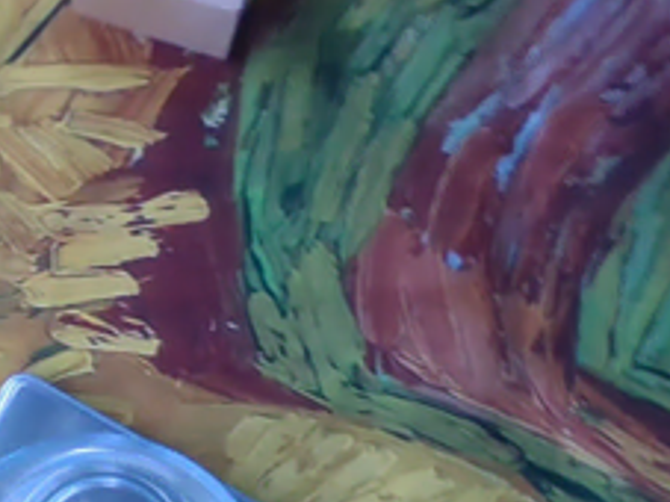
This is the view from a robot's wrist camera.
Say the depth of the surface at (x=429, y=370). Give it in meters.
roughly 0.479 m
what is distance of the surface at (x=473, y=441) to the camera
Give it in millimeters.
roughly 479 mm
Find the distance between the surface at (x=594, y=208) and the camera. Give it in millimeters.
roughly 497 mm
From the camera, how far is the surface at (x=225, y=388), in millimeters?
roughly 472 mm
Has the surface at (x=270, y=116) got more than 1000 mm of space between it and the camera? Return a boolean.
false
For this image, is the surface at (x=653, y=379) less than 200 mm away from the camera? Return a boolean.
false
